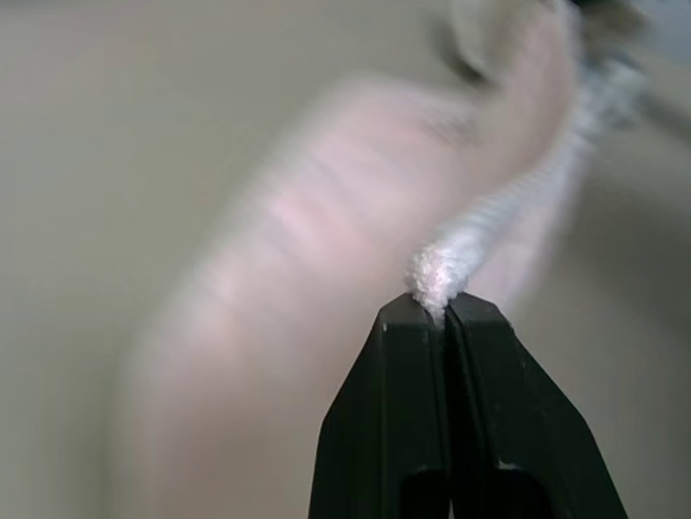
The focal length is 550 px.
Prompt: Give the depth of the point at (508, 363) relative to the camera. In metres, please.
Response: 0.070 metres.

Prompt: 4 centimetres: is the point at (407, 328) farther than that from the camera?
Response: Yes.

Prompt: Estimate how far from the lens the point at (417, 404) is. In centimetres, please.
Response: 6.4 centimetres.

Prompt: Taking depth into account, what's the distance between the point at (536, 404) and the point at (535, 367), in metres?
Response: 0.006 metres.

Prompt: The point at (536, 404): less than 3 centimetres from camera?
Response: No.

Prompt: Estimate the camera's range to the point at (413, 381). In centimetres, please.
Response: 6.7 centimetres.

